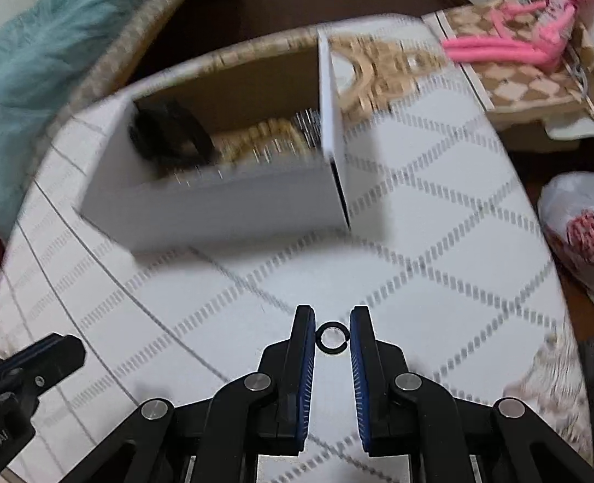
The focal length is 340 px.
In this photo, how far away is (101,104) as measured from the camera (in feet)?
1.388

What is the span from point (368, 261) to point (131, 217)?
0.509 ft

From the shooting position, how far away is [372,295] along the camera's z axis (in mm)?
189

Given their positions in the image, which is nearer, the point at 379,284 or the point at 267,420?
the point at 267,420

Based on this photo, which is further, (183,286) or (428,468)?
(183,286)

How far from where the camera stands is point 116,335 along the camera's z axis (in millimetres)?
224

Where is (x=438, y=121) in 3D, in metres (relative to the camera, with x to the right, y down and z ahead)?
(0.109, -0.094, 0.235)

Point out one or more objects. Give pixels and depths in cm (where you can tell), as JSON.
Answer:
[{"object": "black band", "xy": [169, 131]}, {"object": "wooden bead bracelet", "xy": [274, 134]}, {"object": "pink plush toy", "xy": [524, 28], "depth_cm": 57.5}]

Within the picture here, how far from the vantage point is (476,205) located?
0.639 ft

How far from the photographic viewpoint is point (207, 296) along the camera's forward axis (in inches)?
8.58

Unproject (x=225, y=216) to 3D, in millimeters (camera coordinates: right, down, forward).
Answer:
(-44, -15, 203)

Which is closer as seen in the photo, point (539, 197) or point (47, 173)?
point (47, 173)

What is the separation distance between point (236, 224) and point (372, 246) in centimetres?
8.5

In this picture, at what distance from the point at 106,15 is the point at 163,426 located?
2.796 ft

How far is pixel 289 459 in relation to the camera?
0.157m

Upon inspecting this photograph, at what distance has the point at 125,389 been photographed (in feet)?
0.658

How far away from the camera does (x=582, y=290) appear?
1.618ft

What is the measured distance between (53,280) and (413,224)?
1.087ft
